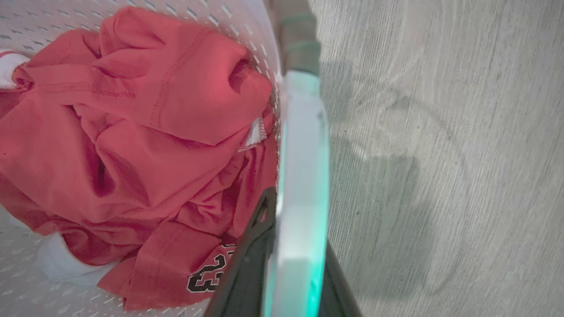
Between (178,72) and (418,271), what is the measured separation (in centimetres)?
28.2

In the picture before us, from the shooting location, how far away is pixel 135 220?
0.556 ft

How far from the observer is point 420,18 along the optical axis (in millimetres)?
186

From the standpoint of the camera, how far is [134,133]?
13.9cm

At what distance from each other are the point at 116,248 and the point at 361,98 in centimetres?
24.9

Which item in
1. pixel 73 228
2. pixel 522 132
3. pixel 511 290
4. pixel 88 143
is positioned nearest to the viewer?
pixel 88 143

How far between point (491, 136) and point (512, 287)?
0.170m

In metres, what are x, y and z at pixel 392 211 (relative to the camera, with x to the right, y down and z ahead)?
(0.112, 0.054, 0.215)

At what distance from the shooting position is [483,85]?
0.190 meters

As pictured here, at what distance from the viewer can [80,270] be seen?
165 mm

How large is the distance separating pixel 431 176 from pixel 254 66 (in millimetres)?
191

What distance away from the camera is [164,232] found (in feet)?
0.536

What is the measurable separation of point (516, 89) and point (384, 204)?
0.523 ft

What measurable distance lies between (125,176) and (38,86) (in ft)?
0.274

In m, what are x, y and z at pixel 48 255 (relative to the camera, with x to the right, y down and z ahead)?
(-0.186, 0.079, 0.164)

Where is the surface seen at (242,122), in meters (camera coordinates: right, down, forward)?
(-0.024, -0.022, 0.138)

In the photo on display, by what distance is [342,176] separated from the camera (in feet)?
0.701

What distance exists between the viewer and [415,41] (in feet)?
0.622

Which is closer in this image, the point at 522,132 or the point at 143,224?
the point at 143,224

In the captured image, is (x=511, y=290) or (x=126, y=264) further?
(x=511, y=290)

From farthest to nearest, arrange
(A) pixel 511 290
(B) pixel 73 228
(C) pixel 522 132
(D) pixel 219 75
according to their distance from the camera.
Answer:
(A) pixel 511 290
(C) pixel 522 132
(B) pixel 73 228
(D) pixel 219 75

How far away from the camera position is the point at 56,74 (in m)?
0.135

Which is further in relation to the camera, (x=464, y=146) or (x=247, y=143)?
(x=464, y=146)
